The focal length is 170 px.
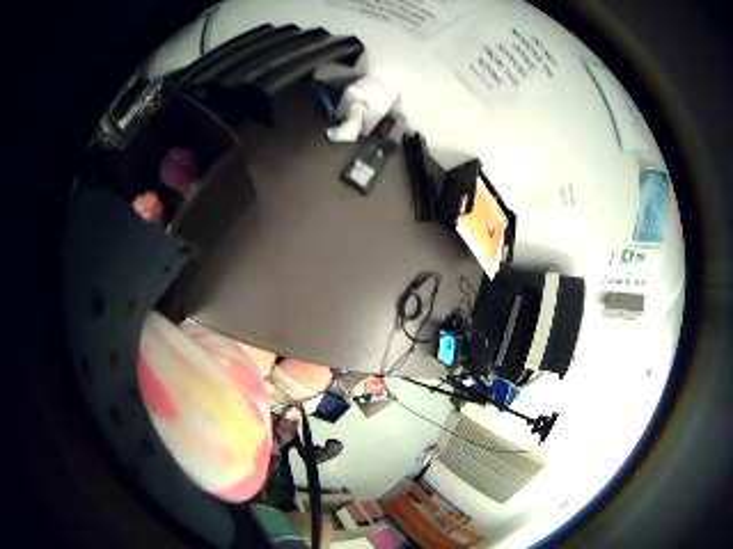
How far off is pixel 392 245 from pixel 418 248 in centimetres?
9.3

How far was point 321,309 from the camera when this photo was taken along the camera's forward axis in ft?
1.30

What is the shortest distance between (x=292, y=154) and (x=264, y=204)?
0.15m

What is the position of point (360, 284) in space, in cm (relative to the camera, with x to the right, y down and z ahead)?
(-2.9, 5.3, 44.4)

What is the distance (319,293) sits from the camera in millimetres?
396

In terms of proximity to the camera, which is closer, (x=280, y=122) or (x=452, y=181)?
(x=280, y=122)

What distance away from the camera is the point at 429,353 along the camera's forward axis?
0.56 m

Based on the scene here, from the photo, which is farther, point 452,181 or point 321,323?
point 452,181

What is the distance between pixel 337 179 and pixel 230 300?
38.8 centimetres

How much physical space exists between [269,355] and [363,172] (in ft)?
2.03

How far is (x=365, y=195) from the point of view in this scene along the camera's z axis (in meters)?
0.45

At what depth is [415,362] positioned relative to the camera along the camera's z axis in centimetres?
53.8

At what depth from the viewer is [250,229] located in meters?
0.33

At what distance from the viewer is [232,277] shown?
1.007 feet

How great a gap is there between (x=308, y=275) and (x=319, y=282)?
3.1 cm

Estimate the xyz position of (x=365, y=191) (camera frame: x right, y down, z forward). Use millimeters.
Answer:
(-18, -194, 433)

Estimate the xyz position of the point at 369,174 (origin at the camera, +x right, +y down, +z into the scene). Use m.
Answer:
(-0.006, -0.241, 0.433)

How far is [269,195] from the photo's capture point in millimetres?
343

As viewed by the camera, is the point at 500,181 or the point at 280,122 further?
the point at 500,181

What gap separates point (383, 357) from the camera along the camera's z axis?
476 mm

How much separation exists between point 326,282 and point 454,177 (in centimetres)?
55.9
